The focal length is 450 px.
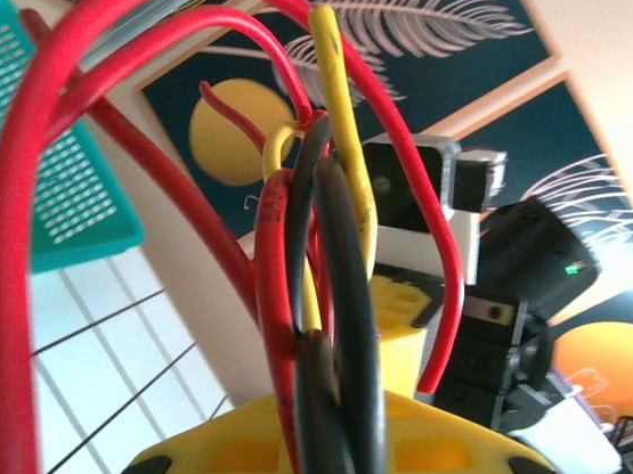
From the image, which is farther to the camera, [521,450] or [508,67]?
[508,67]

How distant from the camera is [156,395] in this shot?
0.575 metres

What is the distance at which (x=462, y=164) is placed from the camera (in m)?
0.198

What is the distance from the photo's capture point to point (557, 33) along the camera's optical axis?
2.295 ft

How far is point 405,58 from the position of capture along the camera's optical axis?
0.730 meters

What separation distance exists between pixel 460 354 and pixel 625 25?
0.740 meters

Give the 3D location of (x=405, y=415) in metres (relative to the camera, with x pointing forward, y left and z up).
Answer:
(0.076, -0.015, -0.030)

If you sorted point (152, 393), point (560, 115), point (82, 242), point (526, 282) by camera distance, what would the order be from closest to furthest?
point (526, 282) < point (82, 242) < point (152, 393) < point (560, 115)

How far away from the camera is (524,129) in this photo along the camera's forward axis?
2.361 feet

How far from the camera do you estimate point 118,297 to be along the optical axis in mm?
610

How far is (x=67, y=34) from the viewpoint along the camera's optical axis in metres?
0.076

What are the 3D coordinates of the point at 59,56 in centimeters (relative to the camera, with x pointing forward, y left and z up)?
(7.5, 4.2, 3.0)

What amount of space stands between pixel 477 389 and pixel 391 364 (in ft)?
0.235

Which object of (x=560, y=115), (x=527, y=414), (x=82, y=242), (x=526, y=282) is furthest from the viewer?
(x=560, y=115)

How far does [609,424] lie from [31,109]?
3.085 ft

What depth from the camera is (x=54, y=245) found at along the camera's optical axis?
1.728 ft

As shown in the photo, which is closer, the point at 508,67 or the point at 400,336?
the point at 400,336

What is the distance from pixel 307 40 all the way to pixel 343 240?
0.752m

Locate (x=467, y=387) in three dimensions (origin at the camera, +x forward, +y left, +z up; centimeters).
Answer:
(19.9, -6.7, -6.8)

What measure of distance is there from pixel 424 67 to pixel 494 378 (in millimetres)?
638

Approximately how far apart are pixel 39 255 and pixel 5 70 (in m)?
0.299

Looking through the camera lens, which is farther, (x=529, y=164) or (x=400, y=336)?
(x=529, y=164)

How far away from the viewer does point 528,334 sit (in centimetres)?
28.2
